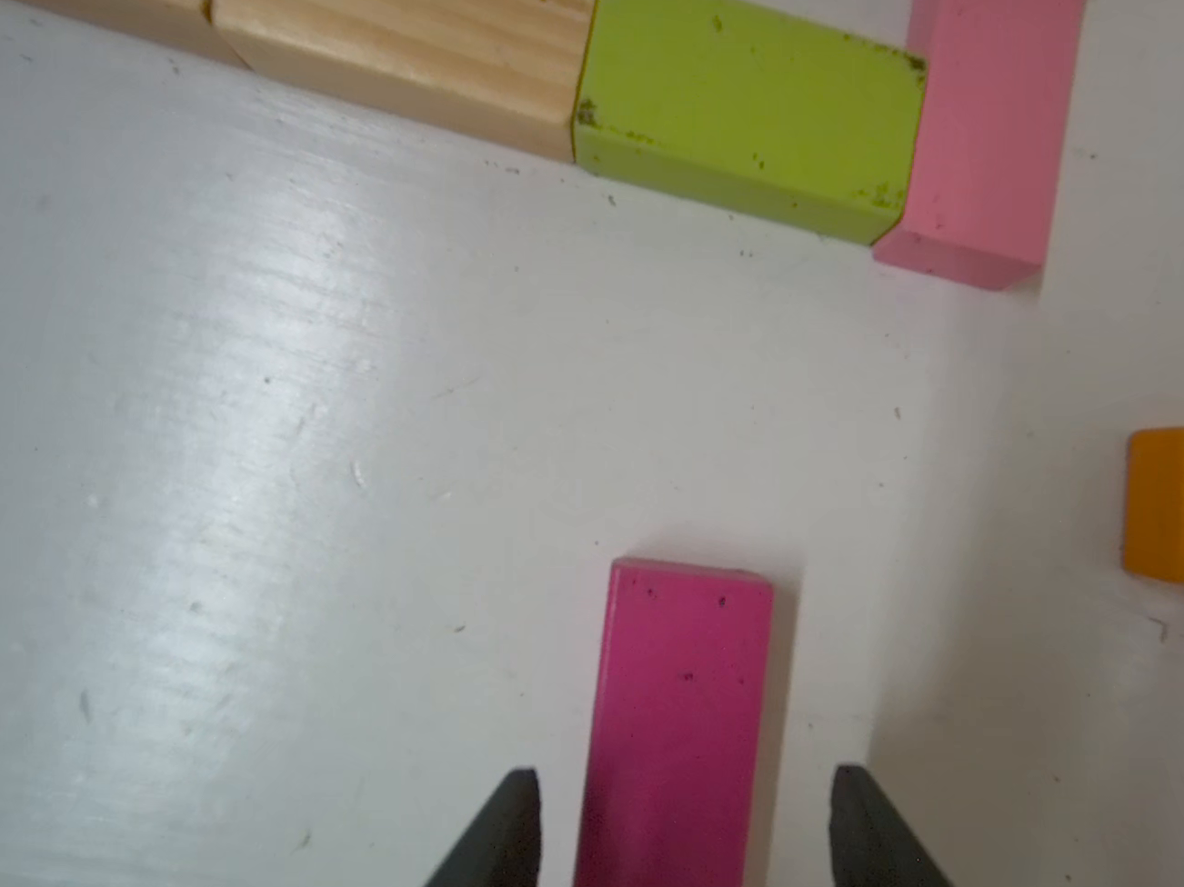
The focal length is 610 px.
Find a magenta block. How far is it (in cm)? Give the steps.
Location: (672, 682)
Edges: (588, 756), (754, 774)
Apparent size = √((754 − 588)² + (774 − 756)²) = 167 px
Physical size ≈ 2.9 cm
Distance = focal length × physical size ÷ apparent size = 610 × 2.9 ÷ 167 = 10.6 cm
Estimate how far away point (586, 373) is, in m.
0.12
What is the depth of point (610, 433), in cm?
11.9
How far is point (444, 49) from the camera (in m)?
0.11
